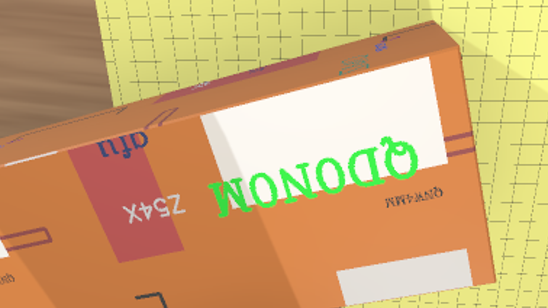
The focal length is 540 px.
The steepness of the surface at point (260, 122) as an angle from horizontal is 0 degrees.
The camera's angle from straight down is 22 degrees.
